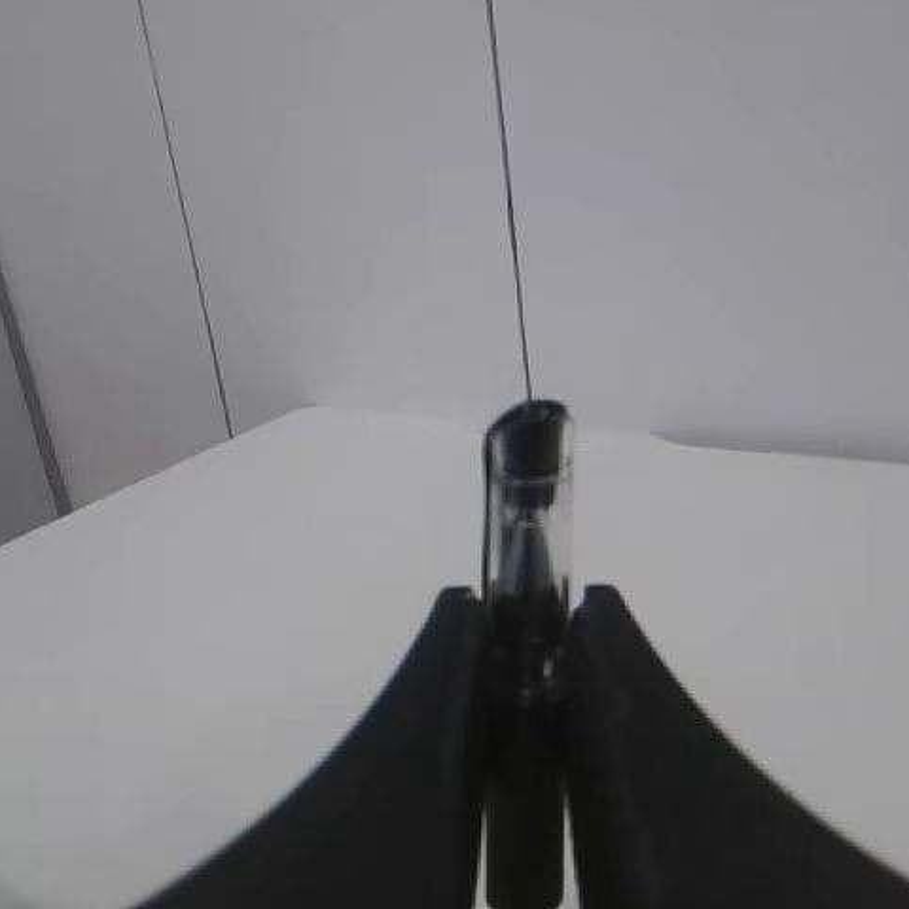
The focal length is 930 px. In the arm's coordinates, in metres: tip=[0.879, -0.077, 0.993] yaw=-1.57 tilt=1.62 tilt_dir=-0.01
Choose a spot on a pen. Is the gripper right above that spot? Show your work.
Pen: pixel (529, 567)
Going straight down, the gripper lands at: (523, 613)
Gap right in the picture ≈ 0.001 m
Gap up in the picture ≈ -0.009 m, after correcting for the viewing angle (in raw pixels, the point is above the landing spot)
Picture right, in the arm's axes = (cos(yaw), sin(yaw)) = (cos(-1.57), sin(-1.57)) = (0.001, -1.000)
Picture up, in the arm's axes = (-sin(yaw), cos(yaw)) = (1.000, 0.001)
Move = gap right × picture right + gap up × picture up = 0.001 × (0.001, -1.000) + (-0.009) × (1.000, 0.001) = (-0.009, -0.001) m
Goal = tip + move = (0.879, -0.077) + (-0.009, -0.001) = (0.870, -0.078) m
Distance to move = √((-0.009)² + (-0.001)²) = 0.009 m
Lined up (within 0.02 m)? 0.009 < 0.02, so yes
